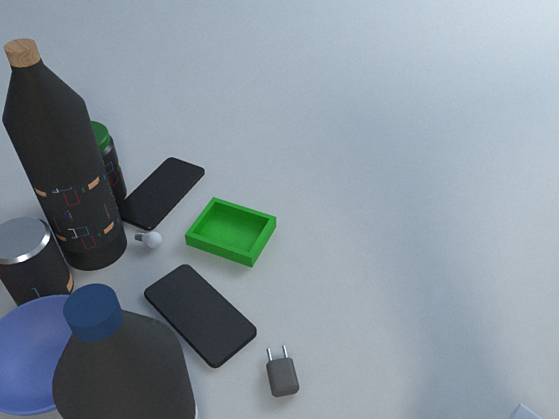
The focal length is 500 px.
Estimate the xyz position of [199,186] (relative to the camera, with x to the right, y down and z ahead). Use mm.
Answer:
(-131, -38, 817)

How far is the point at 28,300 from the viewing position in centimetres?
61.7

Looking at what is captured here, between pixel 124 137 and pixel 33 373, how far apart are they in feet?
1.497

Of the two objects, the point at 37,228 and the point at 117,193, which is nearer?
the point at 37,228

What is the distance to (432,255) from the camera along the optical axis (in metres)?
0.721

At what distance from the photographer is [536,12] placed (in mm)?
1301

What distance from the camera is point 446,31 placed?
122.1 centimetres

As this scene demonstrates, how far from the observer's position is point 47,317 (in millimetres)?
610

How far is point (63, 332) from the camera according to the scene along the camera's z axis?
61.4 centimetres

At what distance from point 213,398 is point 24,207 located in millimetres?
441

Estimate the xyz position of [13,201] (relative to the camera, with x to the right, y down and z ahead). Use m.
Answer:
(-0.418, -0.013, 0.786)

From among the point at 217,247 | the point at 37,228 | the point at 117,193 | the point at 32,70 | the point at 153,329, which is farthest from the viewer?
the point at 117,193

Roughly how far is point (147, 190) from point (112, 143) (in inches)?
3.98

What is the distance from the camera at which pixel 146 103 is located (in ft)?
3.229

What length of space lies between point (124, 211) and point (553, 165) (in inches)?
28.42

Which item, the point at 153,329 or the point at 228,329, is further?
the point at 228,329

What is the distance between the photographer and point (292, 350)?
24.07 inches

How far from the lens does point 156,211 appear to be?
76.4cm

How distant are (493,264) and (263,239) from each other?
12.97 inches

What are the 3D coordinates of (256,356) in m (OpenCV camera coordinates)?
(-0.027, 0.178, 0.605)

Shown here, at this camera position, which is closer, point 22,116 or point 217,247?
point 22,116

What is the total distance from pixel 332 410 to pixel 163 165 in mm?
483

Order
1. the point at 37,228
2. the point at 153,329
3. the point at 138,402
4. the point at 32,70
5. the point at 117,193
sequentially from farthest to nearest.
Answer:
1. the point at 117,193
2. the point at 37,228
3. the point at 32,70
4. the point at 153,329
5. the point at 138,402
